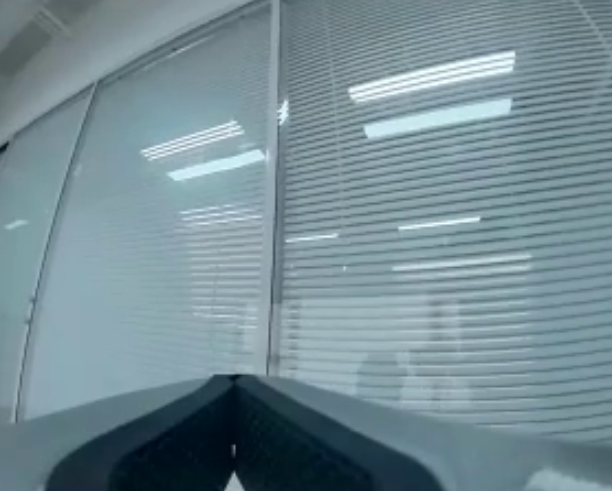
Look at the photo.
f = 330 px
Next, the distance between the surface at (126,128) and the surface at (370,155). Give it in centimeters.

107.4

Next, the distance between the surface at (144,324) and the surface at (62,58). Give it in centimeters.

238.4

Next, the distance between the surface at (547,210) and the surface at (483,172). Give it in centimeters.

16.0

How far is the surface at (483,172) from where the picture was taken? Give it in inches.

28.5

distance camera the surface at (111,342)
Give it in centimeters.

94.7

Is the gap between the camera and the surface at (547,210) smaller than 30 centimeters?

Nope

